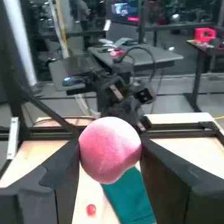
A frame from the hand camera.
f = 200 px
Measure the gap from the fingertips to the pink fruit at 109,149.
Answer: 1.2 centimetres.
